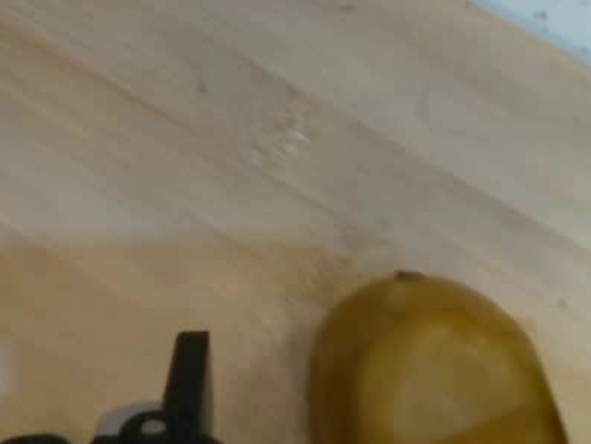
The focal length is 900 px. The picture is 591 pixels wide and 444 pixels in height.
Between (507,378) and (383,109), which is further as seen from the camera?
(383,109)

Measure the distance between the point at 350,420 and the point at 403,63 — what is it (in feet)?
0.353

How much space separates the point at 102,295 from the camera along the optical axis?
0.769 feet

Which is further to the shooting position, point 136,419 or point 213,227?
point 213,227

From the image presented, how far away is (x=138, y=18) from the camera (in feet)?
0.814

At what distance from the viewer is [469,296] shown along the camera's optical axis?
197mm

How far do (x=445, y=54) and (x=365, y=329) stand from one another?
9.2cm

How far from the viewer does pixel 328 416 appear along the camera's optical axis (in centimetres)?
19.8

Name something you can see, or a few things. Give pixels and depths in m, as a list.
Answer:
- yellow-brown oval fruit (440, 395): 0.181 m

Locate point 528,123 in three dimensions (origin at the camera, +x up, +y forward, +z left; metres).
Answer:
(0.027, 0.248, -0.062)

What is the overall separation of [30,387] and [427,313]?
10.5cm

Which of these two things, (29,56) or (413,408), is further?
(29,56)

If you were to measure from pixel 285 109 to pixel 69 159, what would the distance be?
0.060m

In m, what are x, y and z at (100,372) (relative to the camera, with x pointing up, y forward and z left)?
(-0.039, 0.231, 0.050)

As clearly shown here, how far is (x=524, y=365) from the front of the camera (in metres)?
0.188

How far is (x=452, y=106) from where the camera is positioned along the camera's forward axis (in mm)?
248

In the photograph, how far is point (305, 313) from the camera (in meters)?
0.236

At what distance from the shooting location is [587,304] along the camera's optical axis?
0.788ft
